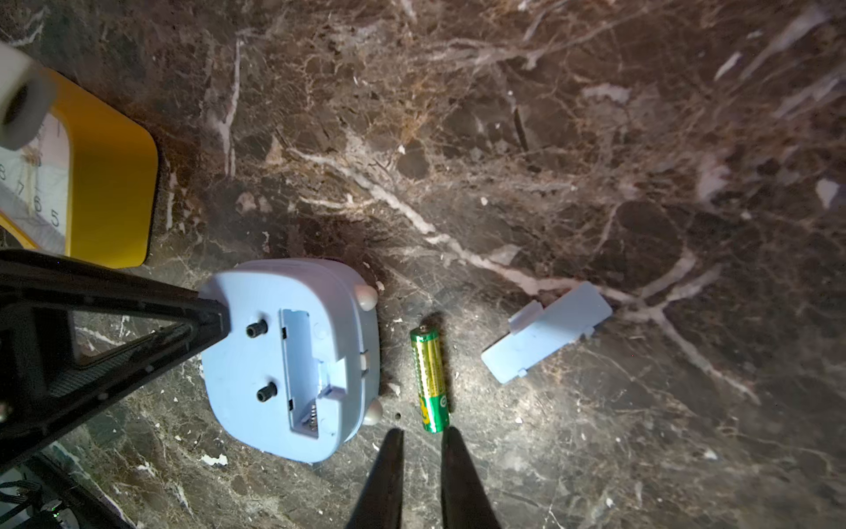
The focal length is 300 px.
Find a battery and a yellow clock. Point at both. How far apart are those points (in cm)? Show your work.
Battery: pixel (424, 335), depth: about 14.2 cm
Yellow clock: pixel (77, 182), depth: about 17.3 cm
Gap in the image plane: about 21.6 cm
Depth gap = 17.3 - 14.2 = 3.1 cm
Distance = sqrt(gap in the image plane^2 + depth gap^2) = sqrt(21.6^2 + 3.1^2) = 21.8 cm
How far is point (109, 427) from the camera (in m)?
0.286
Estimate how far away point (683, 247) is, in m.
0.112
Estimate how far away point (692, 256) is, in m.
0.111
